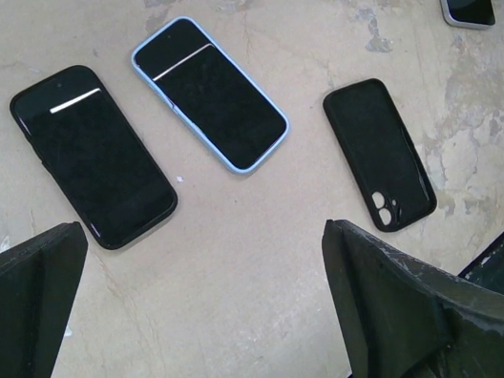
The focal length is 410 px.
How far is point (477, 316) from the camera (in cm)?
6.4
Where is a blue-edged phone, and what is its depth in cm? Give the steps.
Position in the image: (188, 70)
Edges: (154, 34), (268, 154)
Size in pixels = sqrt((268 - 154)**2 + (154 - 34)**2) = 166 px
True size ~ 15.1 cm
Depth = focal length * true size / size in pixels = 410 * 15.1 / 166 = 37.3 cm
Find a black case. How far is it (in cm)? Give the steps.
Position in the image: (367, 125)
Edges: (350, 85), (411, 223)
Size in pixels = sqrt((411 - 350)**2 + (223 - 85)**2) = 151 px
True size ~ 15.3 cm
Depth = focal length * true size / size in pixels = 410 * 15.3 / 151 = 41.5 cm
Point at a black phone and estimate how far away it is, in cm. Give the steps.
Position in the image: (94, 157)
Edges: (43, 80), (145, 231)
Size in pixels = sqrt((145 - 43)**2 + (231 - 80)**2) = 182 px
True size ~ 15.1 cm
Depth = focal length * true size / size in pixels = 410 * 15.1 / 182 = 34.0 cm
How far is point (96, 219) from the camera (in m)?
0.328
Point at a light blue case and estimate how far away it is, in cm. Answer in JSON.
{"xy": [148, 80], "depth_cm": 36.4}
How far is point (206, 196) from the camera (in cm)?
36.6
